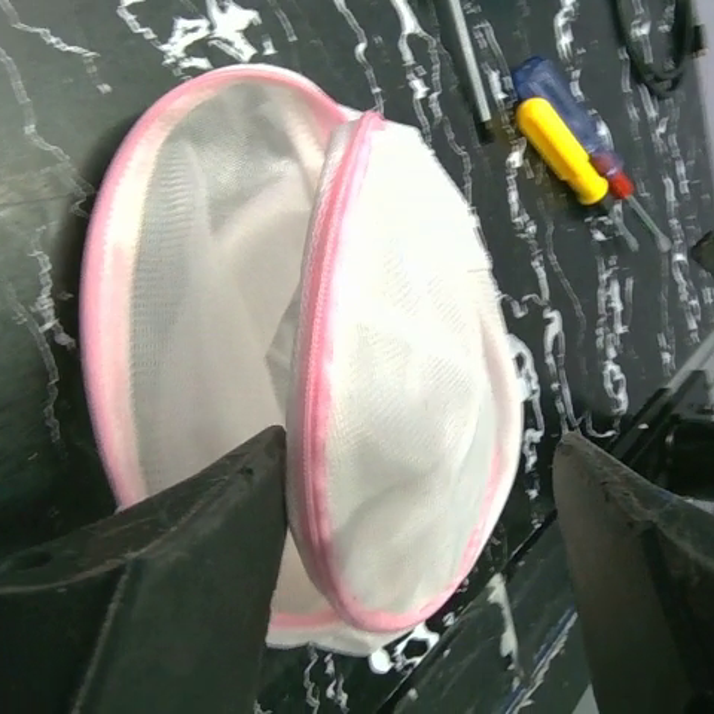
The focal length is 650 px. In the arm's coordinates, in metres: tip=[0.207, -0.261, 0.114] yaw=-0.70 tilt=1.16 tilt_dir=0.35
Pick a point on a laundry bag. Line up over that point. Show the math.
Laundry bag: pixel (217, 241)
Going straight down, the gripper lands at: (406, 438)
Gap right in the picture ≈ -0.005 m
Gap up in the picture ≈ 0.059 m
Picture right, in the arm's axes = (cos(yaw), sin(yaw)) = (cos(-0.70), sin(-0.70)) = (0.765, -0.644)
Picture up, in the arm's axes = (-sin(yaw), cos(yaw)) = (0.644, 0.765)
Move = gap right · picture right + gap up · picture up = -0.005 · (0.765, -0.644) + 0.059 · (0.644, 0.765) = (0.034, 0.048) m
Goal = tip + move = (0.207, -0.261) + (0.034, 0.048) = (0.241, -0.213) m
Distance to move = √(0.034² + 0.048²) = 0.059 m
Lined up already (within 0.02 m)? 0.059 ≥ 0.02, so no
